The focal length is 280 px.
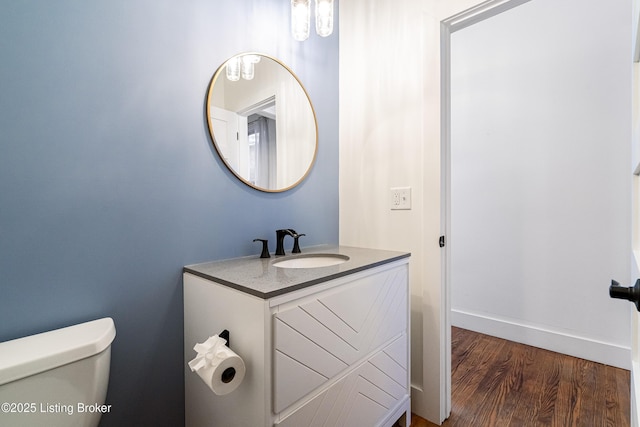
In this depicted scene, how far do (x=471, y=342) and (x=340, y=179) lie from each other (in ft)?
5.47

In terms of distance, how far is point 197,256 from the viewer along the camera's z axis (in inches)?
45.3

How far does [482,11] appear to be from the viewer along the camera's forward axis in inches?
48.8

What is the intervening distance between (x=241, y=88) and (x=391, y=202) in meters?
0.94

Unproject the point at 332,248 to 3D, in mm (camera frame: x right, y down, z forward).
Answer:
(70, 196, 1571)

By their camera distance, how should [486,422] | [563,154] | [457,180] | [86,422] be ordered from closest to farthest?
[86,422]
[486,422]
[563,154]
[457,180]

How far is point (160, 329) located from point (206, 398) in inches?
11.9

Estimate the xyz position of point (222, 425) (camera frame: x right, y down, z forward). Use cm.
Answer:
(-33, 71, 94)

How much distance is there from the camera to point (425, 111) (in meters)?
1.38

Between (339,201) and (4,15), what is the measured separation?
1.48 metres

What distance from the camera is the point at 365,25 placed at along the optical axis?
1631mm

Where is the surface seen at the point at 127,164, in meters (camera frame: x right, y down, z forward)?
(-0.67, -0.17, 0.98)

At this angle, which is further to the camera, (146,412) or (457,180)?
(457,180)

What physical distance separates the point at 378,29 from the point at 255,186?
1.13 meters

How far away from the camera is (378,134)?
5.17 ft

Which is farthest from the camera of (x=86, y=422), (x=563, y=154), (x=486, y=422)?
(x=563, y=154)

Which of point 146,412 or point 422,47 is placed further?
point 422,47

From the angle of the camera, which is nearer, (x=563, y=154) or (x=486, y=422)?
(x=486, y=422)

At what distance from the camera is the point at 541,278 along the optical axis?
206 centimetres

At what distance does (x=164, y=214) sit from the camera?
1063 mm

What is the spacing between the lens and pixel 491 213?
2268 mm

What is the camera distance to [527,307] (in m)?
2.11

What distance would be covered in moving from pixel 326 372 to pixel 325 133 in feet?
4.10
